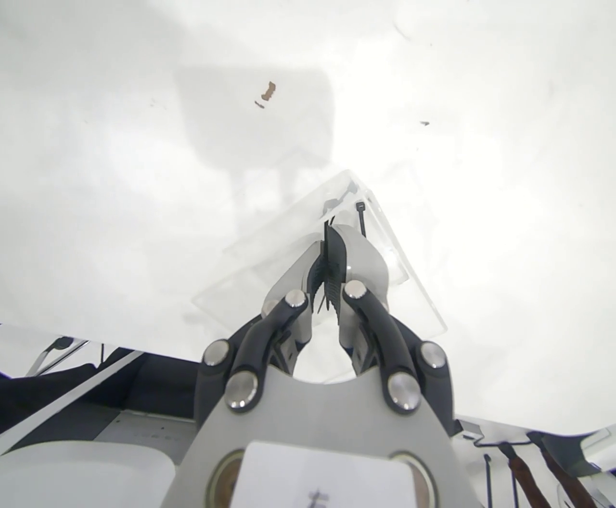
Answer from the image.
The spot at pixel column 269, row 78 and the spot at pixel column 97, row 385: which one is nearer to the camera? spot at pixel column 269, row 78
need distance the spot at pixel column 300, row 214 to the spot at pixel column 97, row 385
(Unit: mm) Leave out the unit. 454
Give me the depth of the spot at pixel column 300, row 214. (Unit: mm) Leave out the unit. 130
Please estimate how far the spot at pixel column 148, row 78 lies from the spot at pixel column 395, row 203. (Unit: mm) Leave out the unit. 136
